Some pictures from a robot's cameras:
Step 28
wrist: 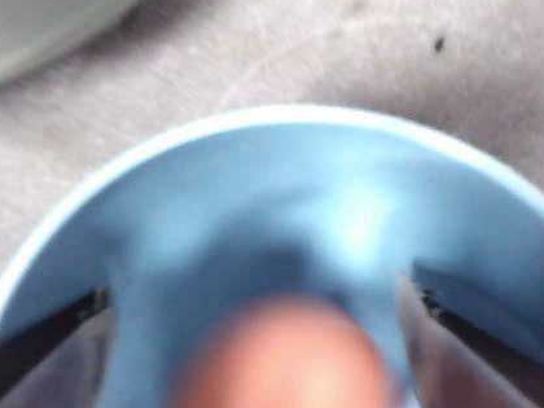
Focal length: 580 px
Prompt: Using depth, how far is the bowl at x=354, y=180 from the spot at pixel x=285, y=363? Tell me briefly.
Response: They're about 0.040 m apart.

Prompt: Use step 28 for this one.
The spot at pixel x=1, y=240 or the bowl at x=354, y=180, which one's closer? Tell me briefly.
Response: The closer one is the bowl at x=354, y=180.

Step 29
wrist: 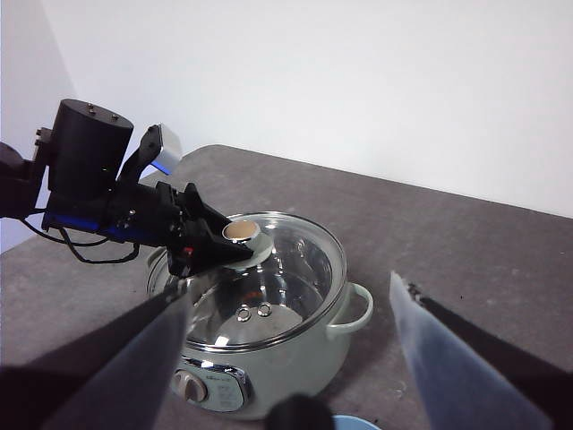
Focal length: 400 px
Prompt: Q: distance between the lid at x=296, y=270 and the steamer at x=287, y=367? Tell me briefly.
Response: Looks like 0.168 m.

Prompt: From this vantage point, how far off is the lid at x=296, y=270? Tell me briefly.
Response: It's 0.555 m away.

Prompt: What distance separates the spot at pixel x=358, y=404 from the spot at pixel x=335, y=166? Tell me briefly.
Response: Close to 0.599 m.

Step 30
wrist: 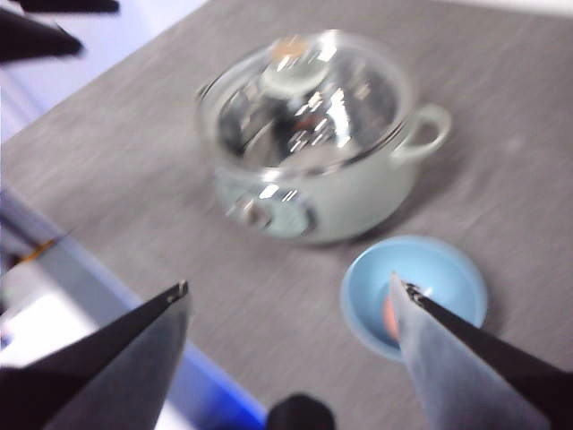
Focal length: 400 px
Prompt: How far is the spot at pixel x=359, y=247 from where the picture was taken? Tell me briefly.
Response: The depth is 0.468 m.

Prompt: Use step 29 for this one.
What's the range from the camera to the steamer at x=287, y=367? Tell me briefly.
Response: It's about 0.407 m away.

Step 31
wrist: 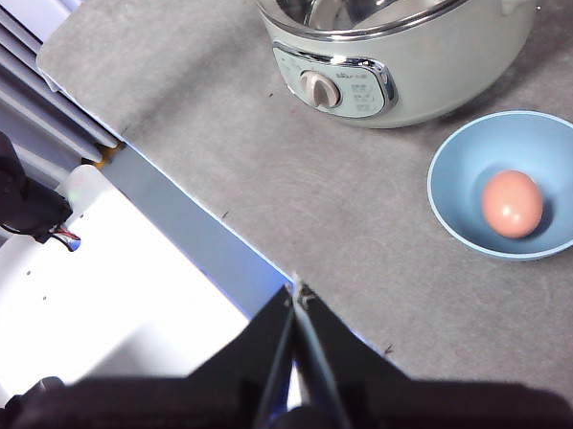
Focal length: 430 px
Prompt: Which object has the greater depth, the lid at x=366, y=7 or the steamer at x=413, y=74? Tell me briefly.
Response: That's the lid.

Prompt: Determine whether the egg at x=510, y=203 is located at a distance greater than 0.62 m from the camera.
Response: No

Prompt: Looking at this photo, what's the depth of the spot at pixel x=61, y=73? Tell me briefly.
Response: 0.693 m from the camera.

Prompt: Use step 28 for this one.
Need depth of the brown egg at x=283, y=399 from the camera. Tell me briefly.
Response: Maybe 0.119 m.

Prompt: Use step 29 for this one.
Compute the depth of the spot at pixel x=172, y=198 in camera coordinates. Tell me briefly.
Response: It's roughly 0.407 m from the lens.

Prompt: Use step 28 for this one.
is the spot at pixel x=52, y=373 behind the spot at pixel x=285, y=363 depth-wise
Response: No

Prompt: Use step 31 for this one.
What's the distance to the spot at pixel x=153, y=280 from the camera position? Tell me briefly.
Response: Approximately 0.472 m.

